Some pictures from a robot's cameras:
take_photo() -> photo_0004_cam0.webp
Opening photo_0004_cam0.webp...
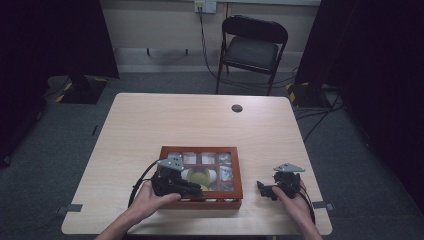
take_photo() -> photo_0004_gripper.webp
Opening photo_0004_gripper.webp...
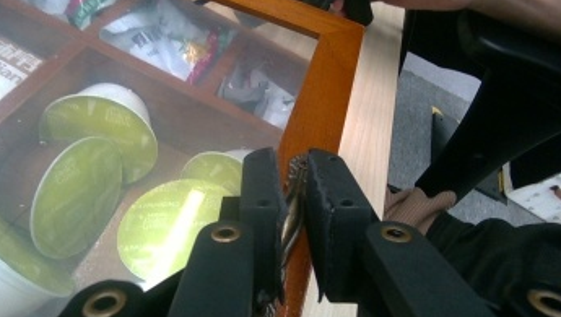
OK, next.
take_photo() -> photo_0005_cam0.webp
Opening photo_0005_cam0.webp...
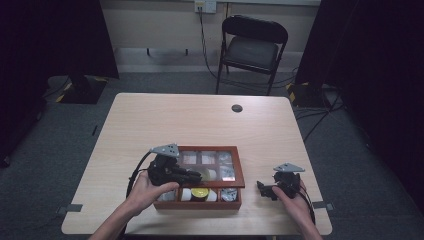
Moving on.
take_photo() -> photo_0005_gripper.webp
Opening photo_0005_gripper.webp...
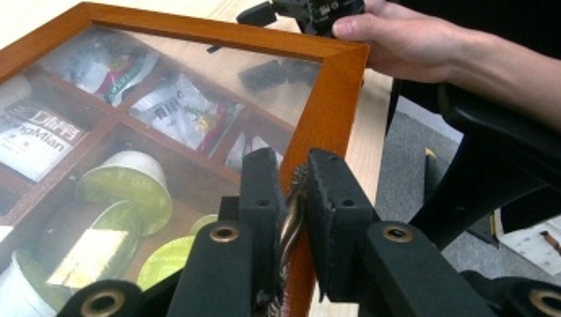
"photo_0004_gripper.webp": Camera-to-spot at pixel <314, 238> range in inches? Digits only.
3.5
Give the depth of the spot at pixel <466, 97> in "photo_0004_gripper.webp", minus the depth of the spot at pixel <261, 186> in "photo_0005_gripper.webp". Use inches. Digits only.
66.4
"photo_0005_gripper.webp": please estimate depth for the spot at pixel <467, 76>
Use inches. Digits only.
13.5
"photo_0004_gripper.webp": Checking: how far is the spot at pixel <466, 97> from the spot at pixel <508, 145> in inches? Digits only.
60.6
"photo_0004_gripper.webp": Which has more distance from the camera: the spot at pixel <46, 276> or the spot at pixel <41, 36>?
spot at pixel <41, 36>
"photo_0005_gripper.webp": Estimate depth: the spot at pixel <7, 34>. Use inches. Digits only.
10.3
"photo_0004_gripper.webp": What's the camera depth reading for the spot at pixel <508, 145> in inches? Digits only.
16.1
